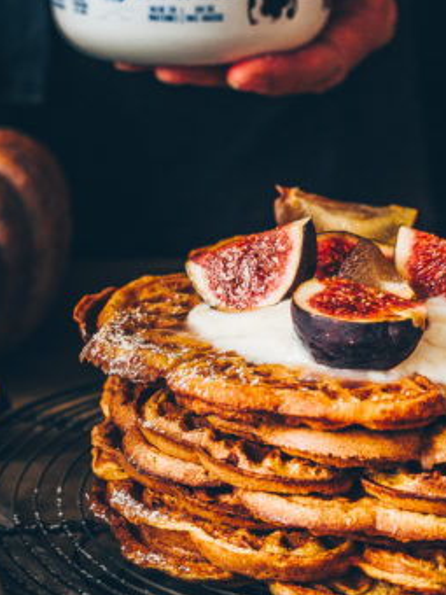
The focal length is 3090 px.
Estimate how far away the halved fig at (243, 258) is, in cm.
100.7
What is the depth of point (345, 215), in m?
1.058
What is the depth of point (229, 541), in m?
0.961
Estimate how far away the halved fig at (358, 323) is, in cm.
95.5
